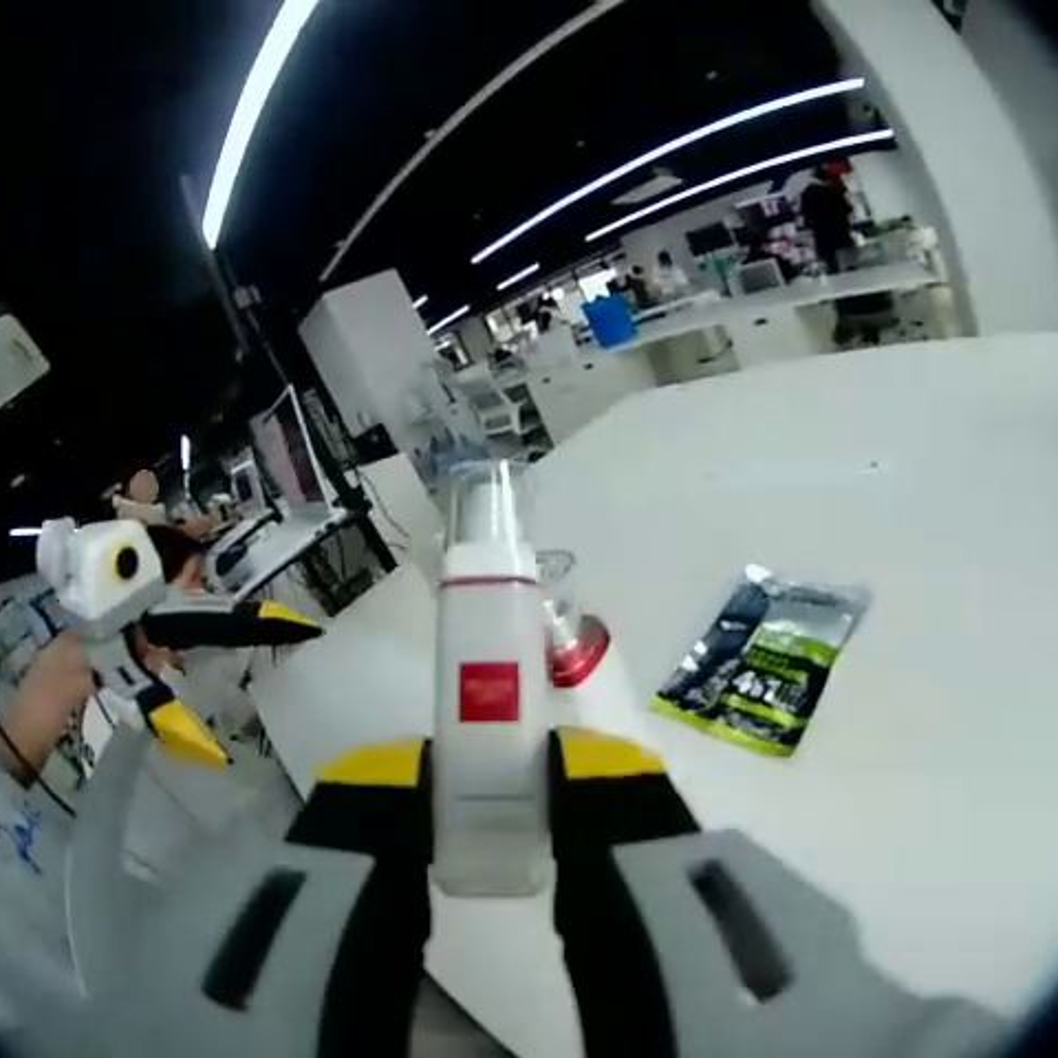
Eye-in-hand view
Where along the depth axis is the small white bottle @ (492,677), counting from the camera? (Unit: meters) Number only.
Answer: 0.106
Quick one: is the small white bottle @ (492,677) under 0.013 meters wide?
Answer: no
